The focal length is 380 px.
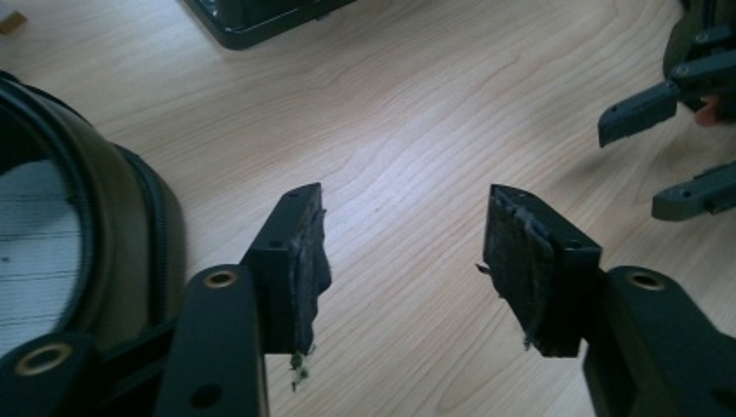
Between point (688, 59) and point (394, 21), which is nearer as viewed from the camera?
point (688, 59)

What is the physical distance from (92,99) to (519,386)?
0.882 feet

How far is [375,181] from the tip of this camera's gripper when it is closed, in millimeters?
105

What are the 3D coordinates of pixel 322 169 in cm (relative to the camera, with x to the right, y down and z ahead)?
(-2.6, -2.2, 21.2)

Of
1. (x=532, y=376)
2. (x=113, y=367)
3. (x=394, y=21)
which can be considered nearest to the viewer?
(x=113, y=367)

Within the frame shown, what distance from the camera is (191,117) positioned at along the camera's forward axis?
20.9 centimetres

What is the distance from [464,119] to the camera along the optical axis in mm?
245

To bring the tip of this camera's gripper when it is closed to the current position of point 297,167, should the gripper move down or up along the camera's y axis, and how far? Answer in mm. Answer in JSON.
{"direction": "up", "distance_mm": 25}

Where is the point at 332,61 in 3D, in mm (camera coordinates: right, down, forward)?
(-23, -95, 243)

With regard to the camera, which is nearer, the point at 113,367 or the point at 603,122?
the point at 113,367

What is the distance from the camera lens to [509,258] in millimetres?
91

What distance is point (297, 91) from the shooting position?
9.01 inches

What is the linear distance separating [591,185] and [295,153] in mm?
189

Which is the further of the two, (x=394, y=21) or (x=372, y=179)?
(x=394, y=21)

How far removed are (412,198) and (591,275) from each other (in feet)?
0.481

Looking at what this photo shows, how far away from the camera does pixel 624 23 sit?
0.318 metres

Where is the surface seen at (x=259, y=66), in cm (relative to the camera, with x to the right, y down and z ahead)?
(-6.7, -8.7, 23.0)

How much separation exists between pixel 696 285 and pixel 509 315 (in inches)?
5.14

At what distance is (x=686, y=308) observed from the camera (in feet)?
0.197

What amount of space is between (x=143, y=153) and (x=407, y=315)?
160 mm

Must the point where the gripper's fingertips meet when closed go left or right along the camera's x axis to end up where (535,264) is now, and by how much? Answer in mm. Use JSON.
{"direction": "right", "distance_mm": 25}

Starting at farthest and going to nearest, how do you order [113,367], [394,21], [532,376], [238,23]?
[394,21], [238,23], [532,376], [113,367]

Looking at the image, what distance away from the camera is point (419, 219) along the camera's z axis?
21.1cm

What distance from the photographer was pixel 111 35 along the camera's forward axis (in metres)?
0.219

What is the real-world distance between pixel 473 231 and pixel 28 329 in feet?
0.662

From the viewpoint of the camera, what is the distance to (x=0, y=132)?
0.449 ft

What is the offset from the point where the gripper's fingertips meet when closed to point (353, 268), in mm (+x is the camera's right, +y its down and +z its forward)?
(-18, 29, 82)
